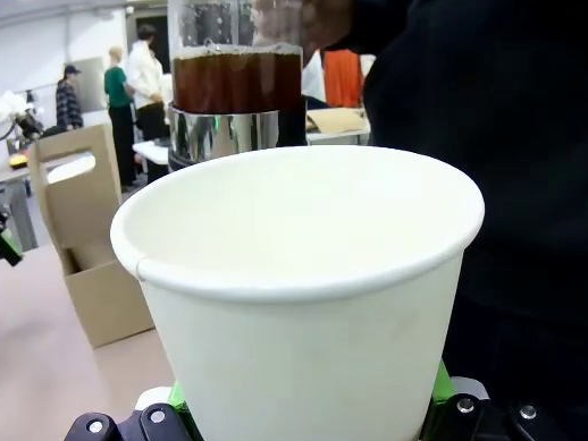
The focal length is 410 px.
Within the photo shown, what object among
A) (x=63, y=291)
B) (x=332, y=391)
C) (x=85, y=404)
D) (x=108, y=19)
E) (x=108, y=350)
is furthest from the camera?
(x=108, y=19)

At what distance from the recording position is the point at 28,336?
42.7 centimetres

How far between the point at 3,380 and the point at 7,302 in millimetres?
206

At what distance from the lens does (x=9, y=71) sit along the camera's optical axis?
4.606 meters

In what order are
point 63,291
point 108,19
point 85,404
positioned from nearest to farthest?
point 85,404 → point 63,291 → point 108,19

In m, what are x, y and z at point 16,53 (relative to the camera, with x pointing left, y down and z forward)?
(3.901, -2.419, 4.592)

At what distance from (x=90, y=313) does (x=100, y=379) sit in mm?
75

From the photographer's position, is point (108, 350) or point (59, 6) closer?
point (108, 350)

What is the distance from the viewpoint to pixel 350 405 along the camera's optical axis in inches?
2.89

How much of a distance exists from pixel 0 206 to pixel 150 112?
381.3 centimetres

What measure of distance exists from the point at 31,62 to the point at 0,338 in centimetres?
600.7

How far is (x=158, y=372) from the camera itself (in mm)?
366

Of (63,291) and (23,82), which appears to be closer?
(63,291)

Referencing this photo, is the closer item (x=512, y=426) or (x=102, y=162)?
(x=512, y=426)

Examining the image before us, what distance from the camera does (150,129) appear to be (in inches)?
155.01

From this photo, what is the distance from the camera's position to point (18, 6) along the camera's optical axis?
410.9cm

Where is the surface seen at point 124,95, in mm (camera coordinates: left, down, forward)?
(1814, -1358, 4070)

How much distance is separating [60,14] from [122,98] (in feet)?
7.809

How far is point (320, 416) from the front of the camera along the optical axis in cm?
7.4

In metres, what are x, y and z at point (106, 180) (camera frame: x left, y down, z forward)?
(0.221, -0.049, 0.454)

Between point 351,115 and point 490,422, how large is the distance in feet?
5.934

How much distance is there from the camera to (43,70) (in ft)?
16.116

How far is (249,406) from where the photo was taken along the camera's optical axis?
0.074 m
